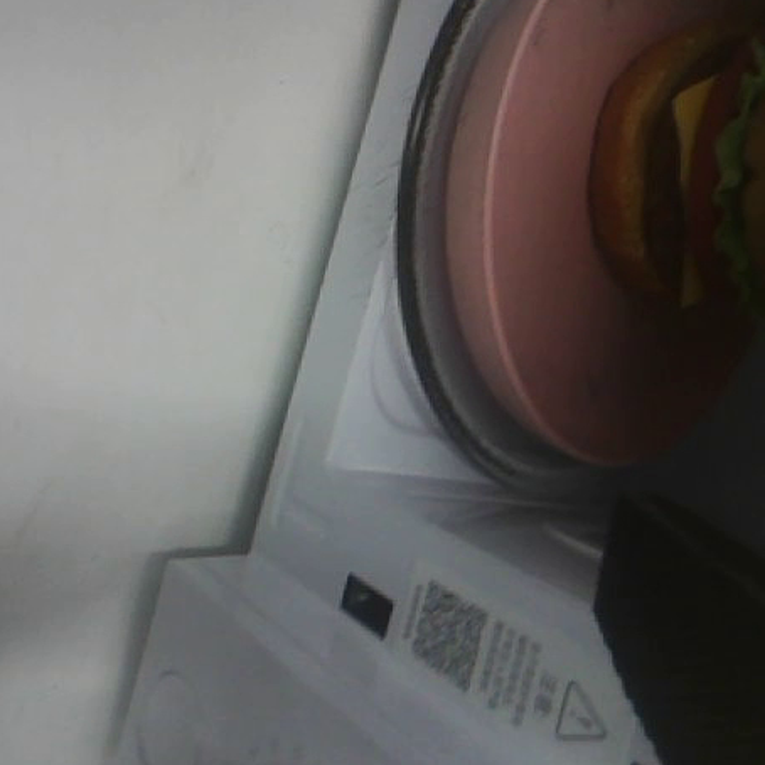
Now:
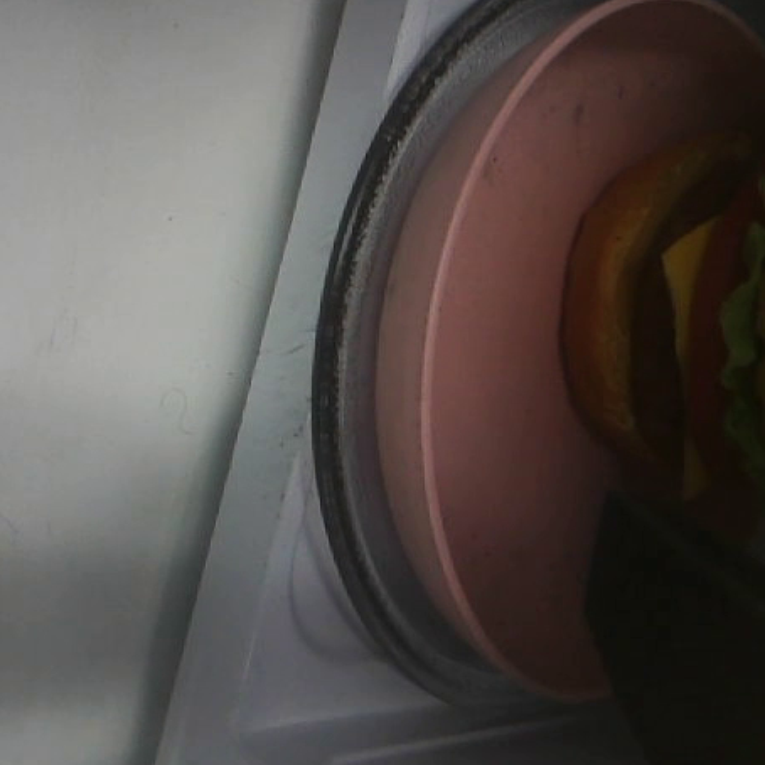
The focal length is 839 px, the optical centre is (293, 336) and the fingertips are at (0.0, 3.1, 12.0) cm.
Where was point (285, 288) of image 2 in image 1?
[372, 135]
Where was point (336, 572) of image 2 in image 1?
[409, 359]
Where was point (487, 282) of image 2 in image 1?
[532, 138]
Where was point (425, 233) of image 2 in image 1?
[490, 77]
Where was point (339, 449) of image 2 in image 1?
[414, 254]
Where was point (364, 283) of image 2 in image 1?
[438, 125]
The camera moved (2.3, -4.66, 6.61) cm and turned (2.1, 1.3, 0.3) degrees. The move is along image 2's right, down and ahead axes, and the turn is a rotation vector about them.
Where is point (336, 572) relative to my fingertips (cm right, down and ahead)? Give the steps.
In image 1: (409, 359)
Lens distortion: small
With the camera's turn undone = (409, 359) rotated by (-2.1, -1.3, -0.3) degrees = (390, 389)
Shift in y = 389 - 572 = -183 px
Pixels from centre = 389 - 336 = 53 px
Depth = (focal length × move down - pixels from centre × move ahead) / shift = (839 × (-4.66) - 53 × 6.61) / (-183) = (-3909.74 - 350.33) / (-183) = -4260.07 / (-183) = 23.3 cm
Right of the camera = (x - centre x) × depth / focal length = (336 - 293) × 23.3 / 839 = 1.2 cm
Down from the camera = (y - centre y) × depth / focal length = (572 - 336) × 23.3 / 839 = 6.6 cm
Offset = (right, down, depth) - fingertips = (1.2, 6.6, 23.3) - (0.0, 3.1, 12.0) = (1.2, 3.5, 11.3) cm
Between the fingers? no
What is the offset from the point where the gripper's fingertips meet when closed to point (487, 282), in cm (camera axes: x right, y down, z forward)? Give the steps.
In image 1: (532, 138)
Lens distortion: small
With the camera's turn undone = (532, 138) rotated by (-2.1, -1.3, -0.3) degrees = (509, 170)
Shift in y = 170 - 282 = -112 px
Pixels from centre = 170 - 336 = -166 px
Depth = (focal length × move down - pixels from centre × move ahead) / shift = (839 × (-4.66) - (-166) × 6.61) / (-112) = (-3909.74 - (-1097.26)) / (-112) = -2812.48 / (-112) = 25.1 cm
Right of the camera = (x - centre x) × depth / focal length = (487 - 293) × 25.1 / 839 = 5.8 cm
Down from the camera = (y - centre y) × depth / focal length = (282 - 336) × 25.1 / 839 = -1.6 cm
Offset = (right, down, depth) - fingertips = (5.8, -1.6, 25.1) - (0.0, 3.1, 12.0) = (5.8, -4.7, 13.1) cm
Between the fingers? no
